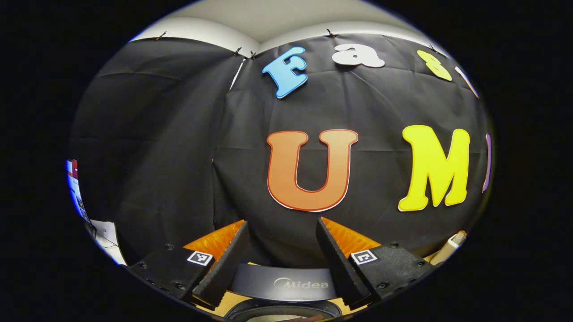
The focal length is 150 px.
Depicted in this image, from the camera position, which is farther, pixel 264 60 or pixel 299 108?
pixel 264 60

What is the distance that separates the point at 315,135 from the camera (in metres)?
0.437

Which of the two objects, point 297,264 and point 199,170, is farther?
point 199,170

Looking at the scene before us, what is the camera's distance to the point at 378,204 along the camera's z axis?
321 mm

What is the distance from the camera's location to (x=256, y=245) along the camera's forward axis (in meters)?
0.484

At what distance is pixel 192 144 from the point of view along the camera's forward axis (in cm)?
51.6

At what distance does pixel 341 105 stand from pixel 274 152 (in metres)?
0.291

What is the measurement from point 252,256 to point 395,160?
68.1 cm

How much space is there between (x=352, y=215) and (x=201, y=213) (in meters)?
0.590

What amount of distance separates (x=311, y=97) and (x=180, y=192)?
67.4 centimetres

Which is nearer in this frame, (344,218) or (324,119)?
(344,218)

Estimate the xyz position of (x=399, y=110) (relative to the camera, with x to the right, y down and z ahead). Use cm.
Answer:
(34.2, -17.8, 29.9)

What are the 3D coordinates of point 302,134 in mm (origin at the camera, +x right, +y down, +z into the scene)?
(54, -103, 455)

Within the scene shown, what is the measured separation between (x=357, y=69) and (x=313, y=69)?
183mm

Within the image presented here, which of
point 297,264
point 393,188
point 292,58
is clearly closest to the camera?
point 393,188

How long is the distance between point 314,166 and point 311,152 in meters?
0.051

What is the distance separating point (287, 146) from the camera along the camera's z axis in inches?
18.45

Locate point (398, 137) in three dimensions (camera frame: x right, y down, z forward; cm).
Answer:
(31.8, -7.9, 30.6)

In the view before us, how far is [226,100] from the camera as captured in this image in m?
0.614

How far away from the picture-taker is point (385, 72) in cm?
30.9

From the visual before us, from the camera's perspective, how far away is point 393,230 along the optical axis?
0.280 metres

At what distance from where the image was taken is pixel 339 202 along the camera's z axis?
0.366 m

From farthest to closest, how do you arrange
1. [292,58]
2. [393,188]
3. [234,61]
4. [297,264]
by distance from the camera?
[234,61] → [292,58] → [297,264] → [393,188]
